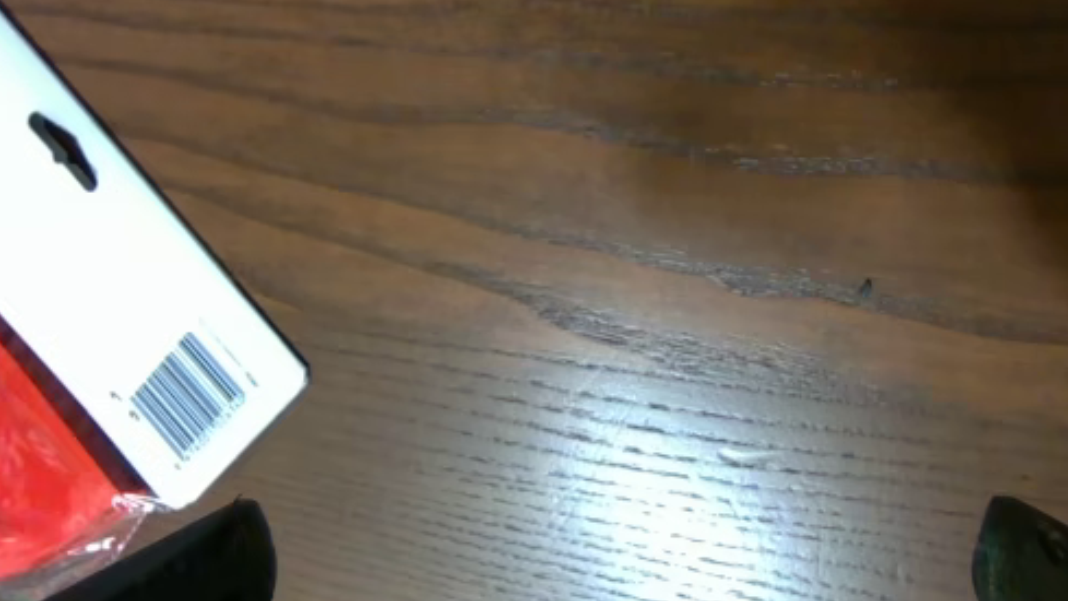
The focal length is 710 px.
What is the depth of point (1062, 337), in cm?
13.4
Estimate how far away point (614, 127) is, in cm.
15.2
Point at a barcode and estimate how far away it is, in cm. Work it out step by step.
Position in the image: (188, 394)
Endpoints: (159, 368), (216, 425)
Apparent size = sqrt((216 - 159)^2 + (425 - 368)^2) = 81 px
True size: about 2.3 cm
Depth = focal length * true size / apparent size = 710 * 2.3 / 81 = 20.2 cm
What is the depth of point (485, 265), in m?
0.169
